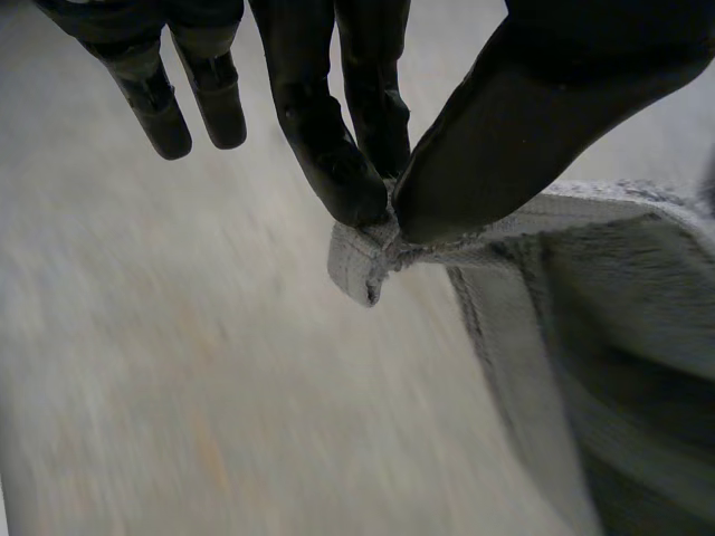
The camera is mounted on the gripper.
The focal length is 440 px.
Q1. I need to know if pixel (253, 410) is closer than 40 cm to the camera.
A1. No.

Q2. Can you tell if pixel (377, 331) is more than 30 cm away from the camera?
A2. Yes.

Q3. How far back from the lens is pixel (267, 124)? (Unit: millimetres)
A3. 827

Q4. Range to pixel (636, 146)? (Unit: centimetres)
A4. 75.8

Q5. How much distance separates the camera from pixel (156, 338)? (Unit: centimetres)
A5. 61.4

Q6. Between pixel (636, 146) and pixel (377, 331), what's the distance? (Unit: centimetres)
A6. 56.6

